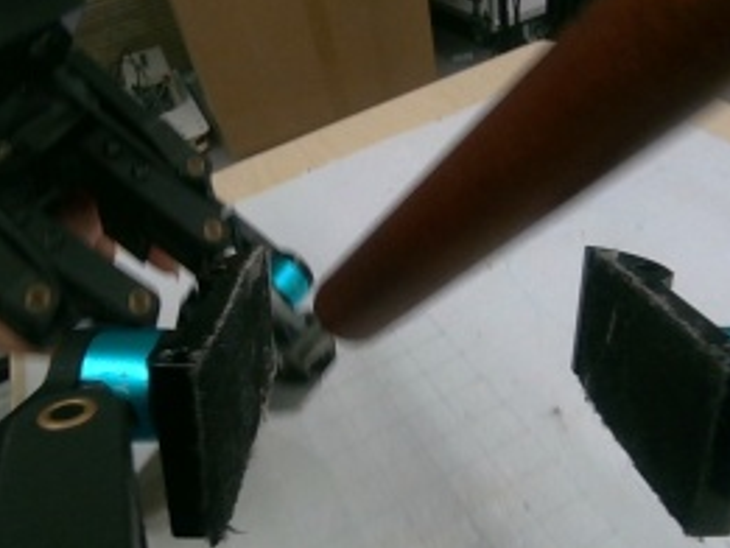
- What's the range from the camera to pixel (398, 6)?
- 187.0 cm
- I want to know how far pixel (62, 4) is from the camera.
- 15.0 cm
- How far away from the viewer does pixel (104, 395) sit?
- 6.8 cm
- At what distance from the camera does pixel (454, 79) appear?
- 62.3 cm
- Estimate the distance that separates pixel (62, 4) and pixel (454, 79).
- 51.9 cm
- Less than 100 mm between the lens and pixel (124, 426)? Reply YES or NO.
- YES
